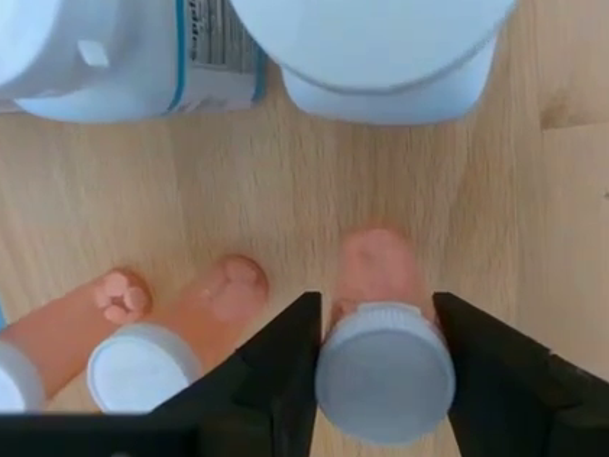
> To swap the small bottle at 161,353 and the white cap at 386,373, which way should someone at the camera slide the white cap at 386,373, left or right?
Left.
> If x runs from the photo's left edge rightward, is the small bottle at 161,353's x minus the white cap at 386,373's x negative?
Yes.
